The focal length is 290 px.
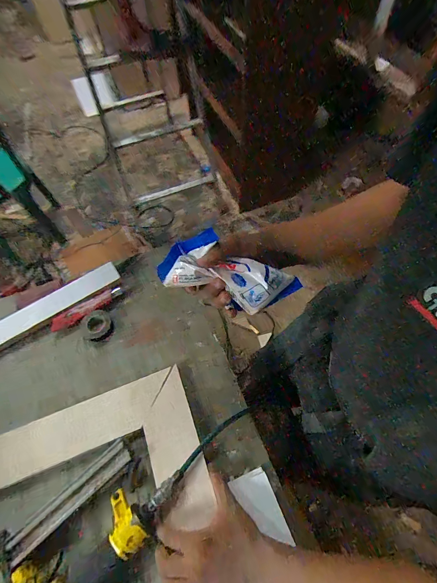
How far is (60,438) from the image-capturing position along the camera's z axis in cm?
47.9

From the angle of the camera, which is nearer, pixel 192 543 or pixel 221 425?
pixel 192 543

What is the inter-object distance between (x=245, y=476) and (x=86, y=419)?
27.6 cm

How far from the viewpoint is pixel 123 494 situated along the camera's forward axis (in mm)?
424

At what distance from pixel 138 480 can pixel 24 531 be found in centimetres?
16.6

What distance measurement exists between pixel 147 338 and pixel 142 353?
3.2 centimetres

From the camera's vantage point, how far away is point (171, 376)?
0.524m

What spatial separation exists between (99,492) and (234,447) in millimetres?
208

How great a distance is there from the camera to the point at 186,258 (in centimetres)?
37.1

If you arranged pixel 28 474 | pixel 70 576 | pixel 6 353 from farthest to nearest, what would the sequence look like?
pixel 6 353, pixel 28 474, pixel 70 576

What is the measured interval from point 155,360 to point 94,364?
0.114 m

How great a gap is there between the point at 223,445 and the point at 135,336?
0.255 m

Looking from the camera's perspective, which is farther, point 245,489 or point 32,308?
point 32,308

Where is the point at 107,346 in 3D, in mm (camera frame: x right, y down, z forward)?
(-214, 107, 565)

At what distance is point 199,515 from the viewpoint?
403mm

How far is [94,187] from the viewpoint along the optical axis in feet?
1.893

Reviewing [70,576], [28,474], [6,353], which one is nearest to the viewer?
[70,576]

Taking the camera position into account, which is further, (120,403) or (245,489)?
(120,403)

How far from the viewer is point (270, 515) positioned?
0.399 m

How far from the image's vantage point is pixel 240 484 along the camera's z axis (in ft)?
1.436

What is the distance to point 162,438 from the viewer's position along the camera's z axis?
1.530 feet

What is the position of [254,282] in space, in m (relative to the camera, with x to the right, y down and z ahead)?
(0.045, -0.012, 0.363)

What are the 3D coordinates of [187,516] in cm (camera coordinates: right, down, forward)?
(-4.3, 31.0, 40.3)
